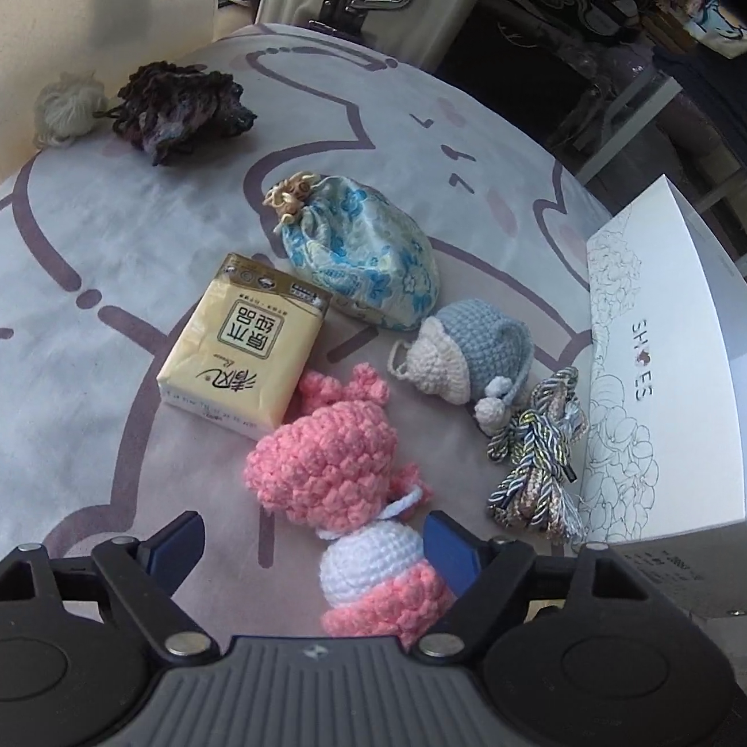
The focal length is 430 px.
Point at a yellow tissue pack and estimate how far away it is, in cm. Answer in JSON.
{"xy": [234, 366], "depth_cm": 16.8}
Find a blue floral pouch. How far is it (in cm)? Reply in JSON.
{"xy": [349, 242], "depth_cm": 21.4}
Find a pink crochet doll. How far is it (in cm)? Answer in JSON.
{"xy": [323, 470], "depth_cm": 14.9}
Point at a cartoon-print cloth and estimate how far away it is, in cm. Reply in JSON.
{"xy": [10, 416], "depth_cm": 16.0}
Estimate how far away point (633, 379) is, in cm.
21.3
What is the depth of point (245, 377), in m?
0.168
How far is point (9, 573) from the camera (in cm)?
7.4
